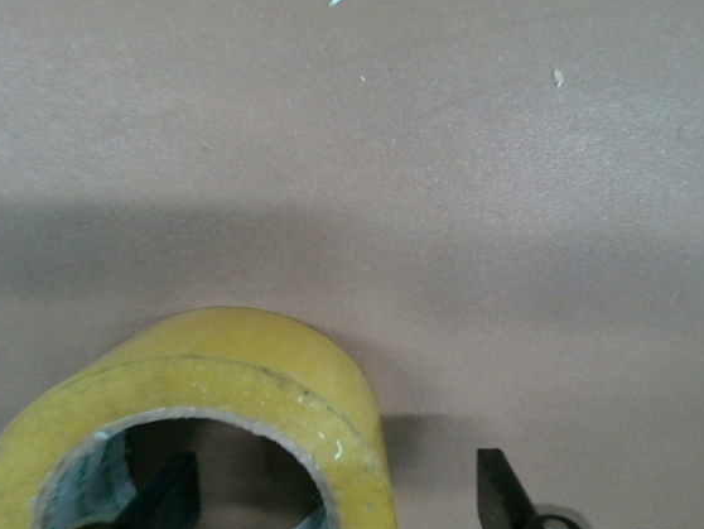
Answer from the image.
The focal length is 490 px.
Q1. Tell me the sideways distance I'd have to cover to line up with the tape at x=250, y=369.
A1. 0.8 inches to the left

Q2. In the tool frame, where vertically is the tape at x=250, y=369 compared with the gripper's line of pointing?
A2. 1.7 inches up

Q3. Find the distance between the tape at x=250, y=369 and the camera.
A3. 4.8 inches

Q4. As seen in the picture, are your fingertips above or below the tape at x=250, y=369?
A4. below

